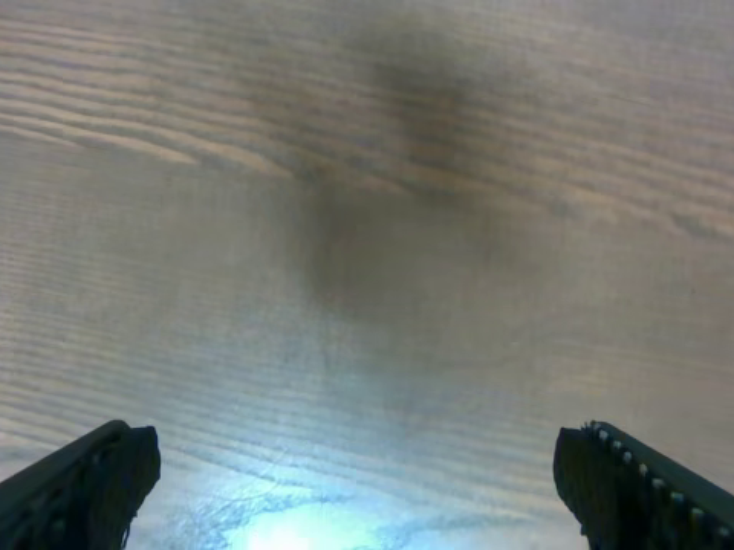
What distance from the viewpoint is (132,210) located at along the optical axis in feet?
1.00

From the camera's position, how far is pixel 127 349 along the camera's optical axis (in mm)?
292

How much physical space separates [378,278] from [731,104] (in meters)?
0.26

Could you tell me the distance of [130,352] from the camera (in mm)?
291

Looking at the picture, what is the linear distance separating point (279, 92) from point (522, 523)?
0.30 meters

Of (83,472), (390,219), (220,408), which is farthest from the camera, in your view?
(390,219)

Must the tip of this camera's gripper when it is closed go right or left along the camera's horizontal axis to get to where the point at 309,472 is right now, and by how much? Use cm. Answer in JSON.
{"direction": "left", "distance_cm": 3.1}

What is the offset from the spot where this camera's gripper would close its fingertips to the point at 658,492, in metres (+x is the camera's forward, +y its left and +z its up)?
(-0.023, -0.044, 0.002)

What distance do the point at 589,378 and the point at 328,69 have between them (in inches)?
10.00

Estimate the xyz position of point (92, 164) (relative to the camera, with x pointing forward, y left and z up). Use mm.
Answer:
(309, 173, 70)

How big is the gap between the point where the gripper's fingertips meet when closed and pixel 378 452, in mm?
204

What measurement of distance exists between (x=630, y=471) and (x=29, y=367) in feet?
1.05

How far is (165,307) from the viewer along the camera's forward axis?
0.30 m

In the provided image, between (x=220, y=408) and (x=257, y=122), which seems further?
(x=257, y=122)

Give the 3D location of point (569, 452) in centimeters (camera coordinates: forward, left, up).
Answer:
(10.3, -4.2, -3.7)

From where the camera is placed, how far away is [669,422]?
11.61 inches

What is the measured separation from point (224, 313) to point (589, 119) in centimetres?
26.4

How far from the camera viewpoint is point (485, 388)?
0.967ft

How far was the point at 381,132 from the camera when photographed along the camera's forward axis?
0.32 metres

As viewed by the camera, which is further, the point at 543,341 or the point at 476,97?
the point at 476,97

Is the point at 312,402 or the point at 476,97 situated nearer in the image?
the point at 312,402

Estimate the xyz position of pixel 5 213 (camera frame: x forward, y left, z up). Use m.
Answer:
(0.302, 0.225, 0.038)

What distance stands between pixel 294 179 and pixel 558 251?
171 mm

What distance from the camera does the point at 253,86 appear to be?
1.054 ft

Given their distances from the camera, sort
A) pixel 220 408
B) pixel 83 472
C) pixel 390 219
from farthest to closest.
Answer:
1. pixel 390 219
2. pixel 220 408
3. pixel 83 472

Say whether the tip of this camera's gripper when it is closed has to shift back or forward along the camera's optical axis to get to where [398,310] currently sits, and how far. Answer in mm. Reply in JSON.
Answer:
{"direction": "forward", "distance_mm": 205}

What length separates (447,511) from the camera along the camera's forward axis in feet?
0.93
